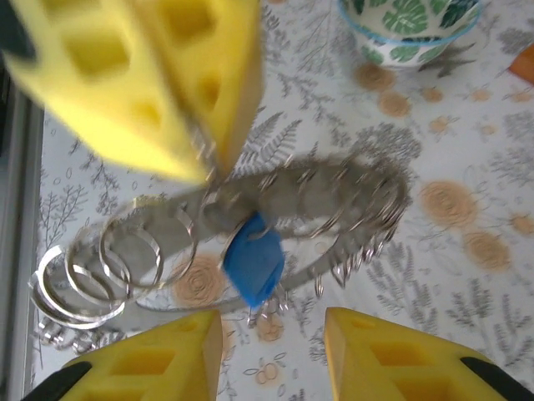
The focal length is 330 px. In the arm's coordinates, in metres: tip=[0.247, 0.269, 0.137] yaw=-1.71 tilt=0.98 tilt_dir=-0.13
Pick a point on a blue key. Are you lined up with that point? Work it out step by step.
Blue key: pixel (254, 259)
Spot straight below the gripper: (277, 361)
Gap right in the image ≈ -0.005 m
Gap up in the image ≈ 0.016 m
Image right, in the arm's axes = (cos(yaw), sin(yaw)) = (cos(-1.71), sin(-1.71)) = (-0.139, -0.990)
Image up, in the arm's axes = (-sin(yaw), cos(yaw)) = (0.990, -0.139)
Move = gap right * image right + gap up * image up = -0.005 * (-0.139, -0.990) + 0.016 * (0.990, -0.139) = (0.017, 0.003) m
New position = tip + move = (0.247, 0.269) + (0.017, 0.003) = (0.264, 0.272) m
Distance to move = sqrt(0.017^2 + 0.003^2) = 0.017 m
Lined up (within 0.02 m)? 0.017 < 0.02, so yes
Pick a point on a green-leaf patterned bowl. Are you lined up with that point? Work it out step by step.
Green-leaf patterned bowl: pixel (399, 33)
Spot straight below the gripper: (277, 361)
Gap right in the image ≈ 0.135 m
Gap up in the image ≈ 0.298 m
Image right, in the arm's axes = (cos(yaw), sin(yaw)) = (cos(-1.71), sin(-1.71)) = (-0.139, -0.990)
Image up, in the arm's axes = (-sin(yaw), cos(yaw)) = (0.990, -0.139)
Move = gap right * image right + gap up * image up = 0.135 * (-0.139, -0.990) + 0.298 * (0.990, -0.139) = (0.276, -0.175) m
New position = tip + move = (0.247, 0.269) + (0.276, -0.175) = (0.523, 0.094) m
Distance to move = sqrt(0.276^2 + (-0.175)^2) = 0.327 m
Lined up (within 0.02 m)? 0.327 >= 0.02, so no
